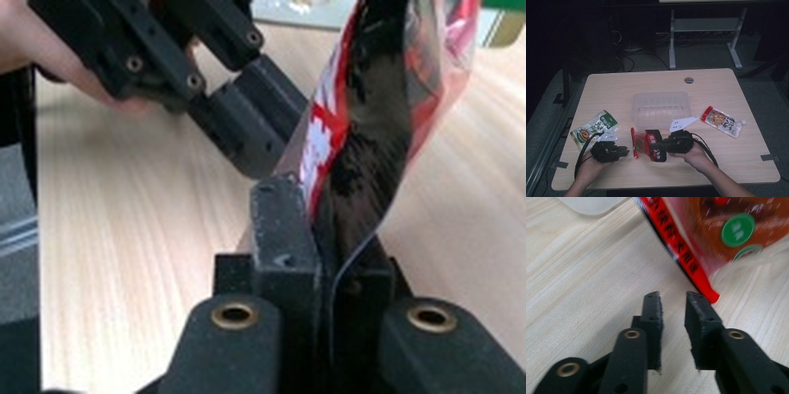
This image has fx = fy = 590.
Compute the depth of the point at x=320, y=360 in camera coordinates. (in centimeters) The depth is 8.0 cm.
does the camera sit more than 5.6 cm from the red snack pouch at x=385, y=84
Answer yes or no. Yes
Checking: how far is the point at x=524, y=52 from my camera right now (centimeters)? Looks like 27.7 cm.
